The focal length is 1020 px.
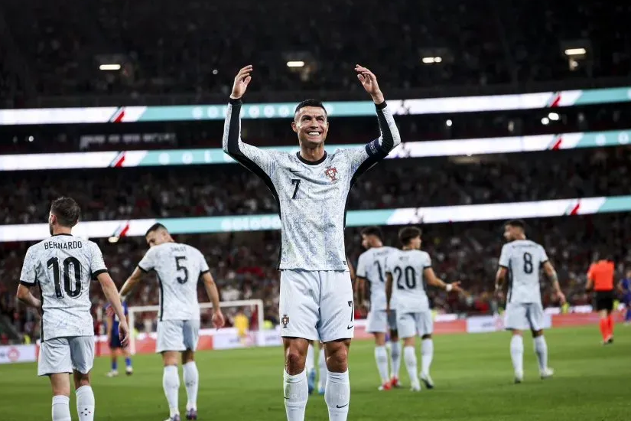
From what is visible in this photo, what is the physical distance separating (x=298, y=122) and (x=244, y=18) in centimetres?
4640

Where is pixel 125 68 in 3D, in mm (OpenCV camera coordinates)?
(-9435, -7057, 50802)

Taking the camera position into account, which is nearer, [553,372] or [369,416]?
[369,416]

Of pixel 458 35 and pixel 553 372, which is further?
pixel 458 35

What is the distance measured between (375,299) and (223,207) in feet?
111

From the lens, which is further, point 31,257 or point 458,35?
point 458,35

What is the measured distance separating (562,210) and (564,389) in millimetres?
36780

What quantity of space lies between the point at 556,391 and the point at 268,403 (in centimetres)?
401

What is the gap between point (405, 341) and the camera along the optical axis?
1583 cm

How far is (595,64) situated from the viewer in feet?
177

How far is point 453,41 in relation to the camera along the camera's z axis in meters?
54.3

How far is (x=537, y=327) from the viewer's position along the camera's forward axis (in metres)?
15.9

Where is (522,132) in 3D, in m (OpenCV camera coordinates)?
(10.53, -3.96, 52.08)

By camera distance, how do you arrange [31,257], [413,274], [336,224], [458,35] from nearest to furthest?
[336,224] → [31,257] → [413,274] → [458,35]

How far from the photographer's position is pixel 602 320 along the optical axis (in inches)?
1000

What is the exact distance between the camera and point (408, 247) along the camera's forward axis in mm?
15794

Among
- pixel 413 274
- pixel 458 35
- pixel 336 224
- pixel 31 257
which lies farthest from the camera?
pixel 458 35

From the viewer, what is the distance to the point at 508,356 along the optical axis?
23.1 metres

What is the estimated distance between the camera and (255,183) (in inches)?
2016

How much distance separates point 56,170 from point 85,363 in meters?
41.1

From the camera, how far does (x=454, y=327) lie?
129 ft

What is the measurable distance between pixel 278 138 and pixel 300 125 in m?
43.9

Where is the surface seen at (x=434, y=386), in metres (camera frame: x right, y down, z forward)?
(1.90, 2.79, 16.18)
